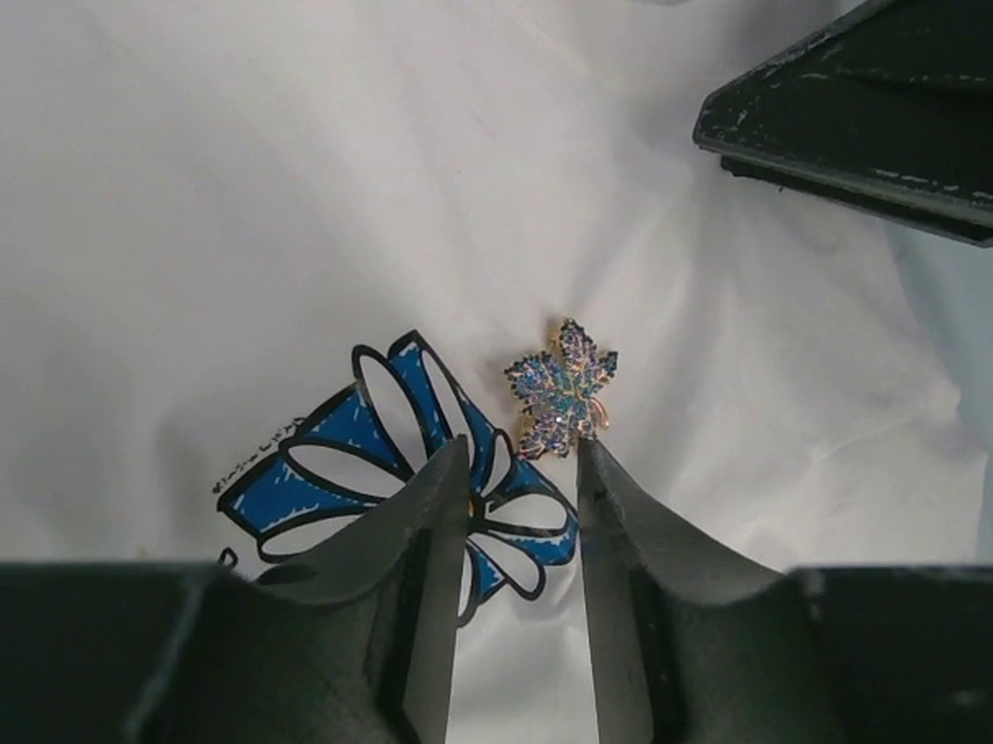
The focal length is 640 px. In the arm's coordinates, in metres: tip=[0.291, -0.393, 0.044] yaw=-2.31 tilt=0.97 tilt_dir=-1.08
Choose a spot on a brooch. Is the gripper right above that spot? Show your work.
Brooch: at (558, 383)
Spot straight below the gripper: (486, 448)
Offset right in the image ≈ 0.021 m
Offset up in the image ≈ 0.017 m
Image right, in the arm's axes = (cos(yaw), sin(yaw)) = (cos(-2.31), sin(-2.31)) = (-0.674, -0.739)
Image up, in the arm's axes = (-sin(yaw), cos(yaw)) = (0.739, -0.674)
Move = offset right * image right + offset up * image up = 0.021 * (-0.674, -0.739) + 0.017 * (0.739, -0.674) = (-0.002, -0.027) m
New position = tip + move = (0.291, -0.393) + (-0.002, -0.027) = (0.289, -0.420) m
Length of the move = sqrt((-0.002)^2 + (-0.027)^2) = 0.027 m
Lined up (within 0.02 m)? 0.027 >= 0.02, so no
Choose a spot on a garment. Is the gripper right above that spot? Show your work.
Garment: at (267, 179)
Spot straight below the gripper: (486, 448)
Offset right in the image ≈ -0.054 m
Offset up in the image ≈ 0.064 m
Image right, in the arm's axes = (cos(yaw), sin(yaw)) = (cos(-2.31), sin(-2.31)) = (-0.674, -0.739)
Image up, in the arm's axes = (-sin(yaw), cos(yaw)) = (0.739, -0.674)
Move = offset right * image right + offset up * image up = -0.054 * (-0.674, -0.739) + 0.064 * (0.739, -0.674) = (0.084, -0.003) m
New position = tip + move = (0.291, -0.393) + (0.084, -0.003) = (0.375, -0.396) m
Length of the move = sqrt(0.084^2 + (-0.003)^2) = 0.084 m
Lined up (within 0.02 m)? 0.084 >= 0.02, so no
